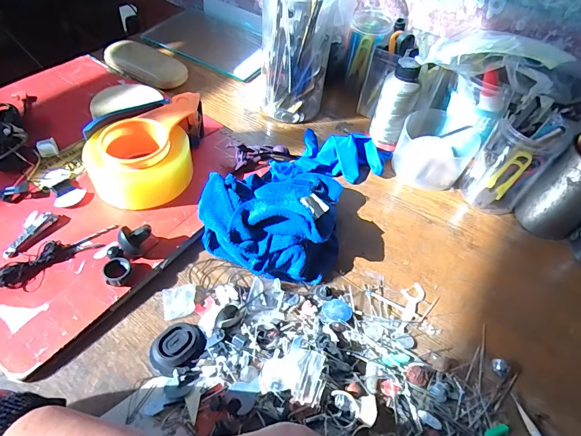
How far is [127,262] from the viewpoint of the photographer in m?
0.370

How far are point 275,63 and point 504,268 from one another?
15.51 inches

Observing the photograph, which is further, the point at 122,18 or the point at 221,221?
the point at 122,18

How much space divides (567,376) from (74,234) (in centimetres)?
51.9

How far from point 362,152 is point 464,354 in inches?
11.11

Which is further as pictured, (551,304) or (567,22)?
(567,22)

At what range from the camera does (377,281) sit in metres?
0.427

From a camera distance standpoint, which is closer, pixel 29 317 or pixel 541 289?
pixel 29 317

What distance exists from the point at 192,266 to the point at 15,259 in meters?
0.178

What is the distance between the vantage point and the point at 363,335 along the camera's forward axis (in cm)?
37.9

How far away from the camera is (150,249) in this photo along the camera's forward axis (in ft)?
1.306

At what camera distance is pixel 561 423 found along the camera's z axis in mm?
352

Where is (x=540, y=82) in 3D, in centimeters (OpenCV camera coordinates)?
(26.6, -14.5, 42.4)

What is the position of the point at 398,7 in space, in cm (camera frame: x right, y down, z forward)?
(16.4, -32.3, 59.2)

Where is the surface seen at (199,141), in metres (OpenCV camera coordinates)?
(-0.126, -0.105, 0.512)

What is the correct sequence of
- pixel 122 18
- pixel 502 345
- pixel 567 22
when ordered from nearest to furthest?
pixel 502 345
pixel 567 22
pixel 122 18

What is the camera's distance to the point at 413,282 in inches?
16.97

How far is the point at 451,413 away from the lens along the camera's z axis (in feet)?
1.115

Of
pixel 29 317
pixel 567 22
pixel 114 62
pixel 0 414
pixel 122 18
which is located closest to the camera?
pixel 0 414

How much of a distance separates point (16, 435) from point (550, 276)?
51.5 centimetres

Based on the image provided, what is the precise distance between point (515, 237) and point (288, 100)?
36.0cm

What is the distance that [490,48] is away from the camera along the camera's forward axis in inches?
17.43

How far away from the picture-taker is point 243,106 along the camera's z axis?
61.0 centimetres
